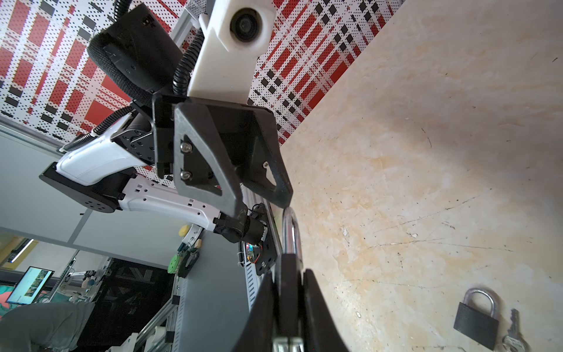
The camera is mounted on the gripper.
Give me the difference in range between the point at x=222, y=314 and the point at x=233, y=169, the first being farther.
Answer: 0.414 m
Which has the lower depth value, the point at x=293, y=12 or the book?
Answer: can't see any book
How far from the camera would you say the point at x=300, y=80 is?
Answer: 0.689 m
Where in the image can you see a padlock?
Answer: x=291, y=235
